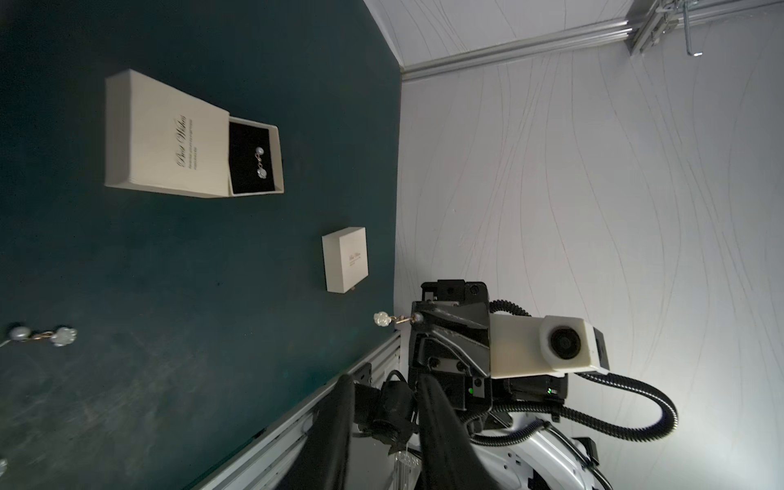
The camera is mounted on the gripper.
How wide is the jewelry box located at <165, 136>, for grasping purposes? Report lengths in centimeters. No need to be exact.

about 8 cm

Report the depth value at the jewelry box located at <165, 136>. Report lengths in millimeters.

about 216 mm

